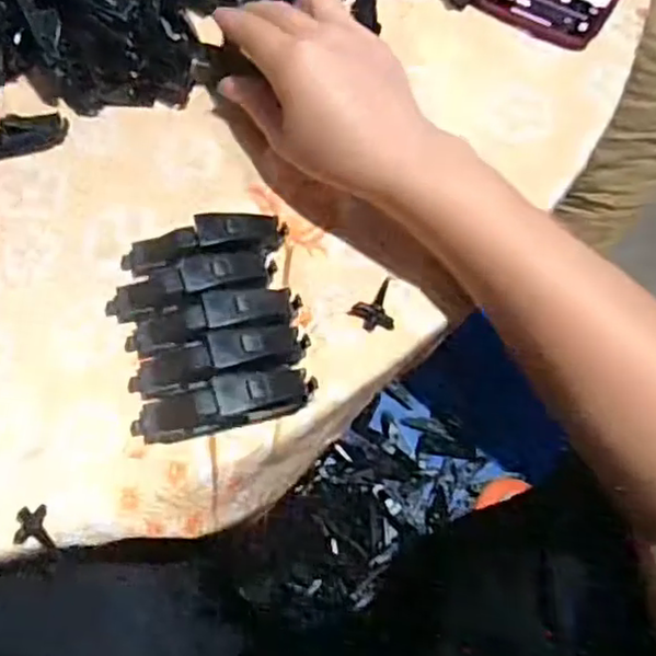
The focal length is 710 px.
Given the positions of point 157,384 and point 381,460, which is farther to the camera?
point 381,460

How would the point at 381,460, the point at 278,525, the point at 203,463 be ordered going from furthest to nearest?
the point at 381,460, the point at 278,525, the point at 203,463

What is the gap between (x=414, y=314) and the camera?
364 millimetres

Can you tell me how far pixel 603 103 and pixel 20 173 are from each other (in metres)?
0.334

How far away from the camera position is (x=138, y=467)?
1.039 feet

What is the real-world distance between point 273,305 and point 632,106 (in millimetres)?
733

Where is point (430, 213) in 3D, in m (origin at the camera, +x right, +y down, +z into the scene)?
(0.047, -0.054, 0.343)

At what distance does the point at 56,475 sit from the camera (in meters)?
0.308

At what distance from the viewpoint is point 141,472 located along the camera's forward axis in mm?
316

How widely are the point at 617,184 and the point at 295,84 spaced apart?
82.7cm

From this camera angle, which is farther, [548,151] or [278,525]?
[278,525]

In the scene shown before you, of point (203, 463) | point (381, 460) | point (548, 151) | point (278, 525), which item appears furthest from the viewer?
point (381, 460)

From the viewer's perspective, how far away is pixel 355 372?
0.349 m

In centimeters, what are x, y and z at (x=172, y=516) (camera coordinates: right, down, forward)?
(-6.9, 8.2, 31.8)

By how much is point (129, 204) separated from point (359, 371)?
147 mm

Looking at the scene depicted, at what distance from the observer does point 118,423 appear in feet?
1.055

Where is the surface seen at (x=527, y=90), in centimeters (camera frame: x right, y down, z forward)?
(11.2, -13.7, 42.1)

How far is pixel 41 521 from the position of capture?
297 millimetres

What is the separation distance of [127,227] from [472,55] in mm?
235

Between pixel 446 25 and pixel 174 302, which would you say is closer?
pixel 174 302

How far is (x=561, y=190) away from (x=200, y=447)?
23.4cm

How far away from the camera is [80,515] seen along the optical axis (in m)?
0.304

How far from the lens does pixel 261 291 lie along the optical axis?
34.2 centimetres
